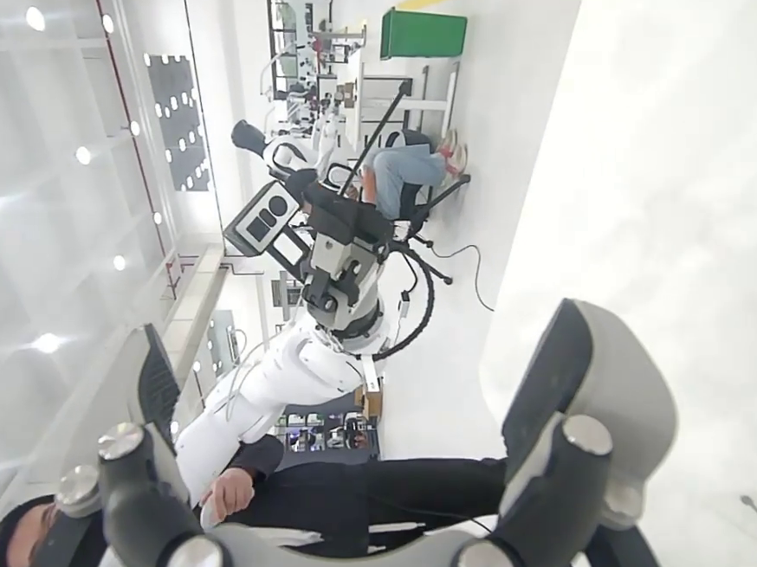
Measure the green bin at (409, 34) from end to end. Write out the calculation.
Real size: about 49.1 cm
Edge pixels: (381, 33), (464, 38)
Apparent size = sqrt((464 - 381)^2 + (38 - 33)^2) = 83 px
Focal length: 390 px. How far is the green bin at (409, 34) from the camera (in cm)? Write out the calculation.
Distance from the camera = focal length * real size / apparent size = 390 * 49.1 / 83 = 230.7 cm
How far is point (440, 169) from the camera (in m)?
2.38
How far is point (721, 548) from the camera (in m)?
0.26
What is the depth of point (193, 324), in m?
6.50
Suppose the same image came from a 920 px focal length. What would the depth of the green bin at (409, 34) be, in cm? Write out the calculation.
Distance from the camera = focal length * real size / apparent size = 920 * 49.1 / 83 = 544.2 cm
